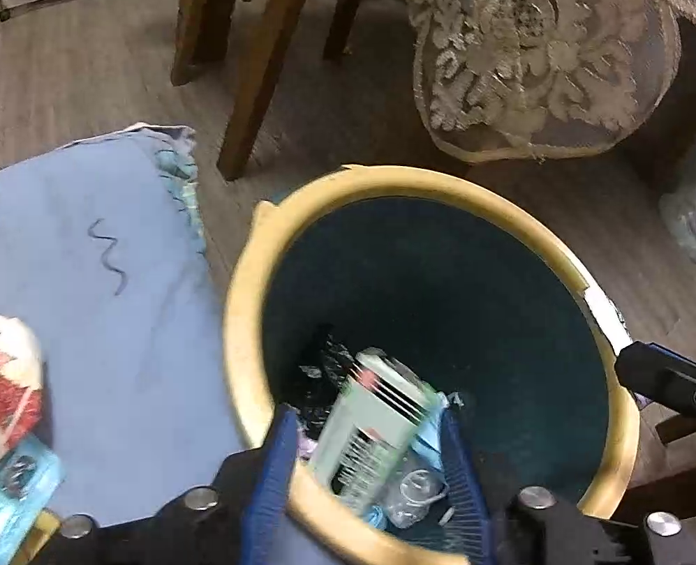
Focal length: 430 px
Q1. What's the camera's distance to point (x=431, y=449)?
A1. The camera is 13.5 inches from point (x=431, y=449).

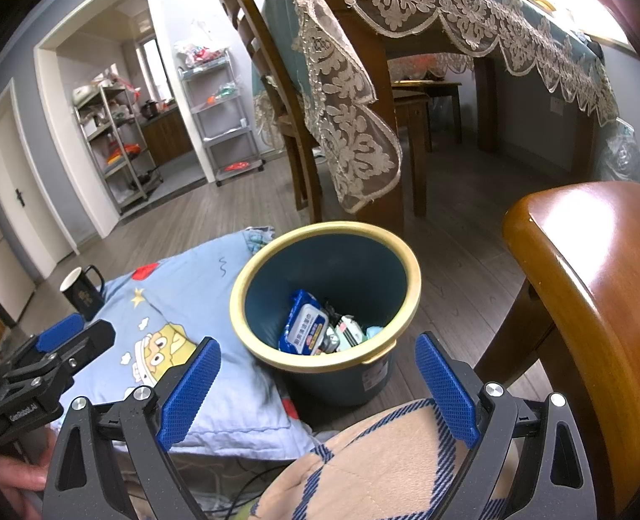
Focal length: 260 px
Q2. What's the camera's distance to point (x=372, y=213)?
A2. The camera is 16.8 inches from point (x=372, y=213).

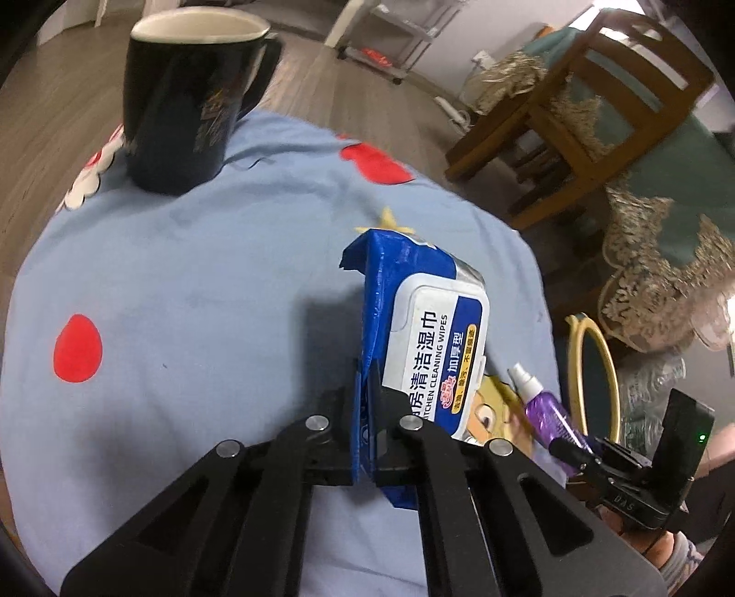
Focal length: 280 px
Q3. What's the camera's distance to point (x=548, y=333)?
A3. The camera is 12.2 inches from point (x=548, y=333).

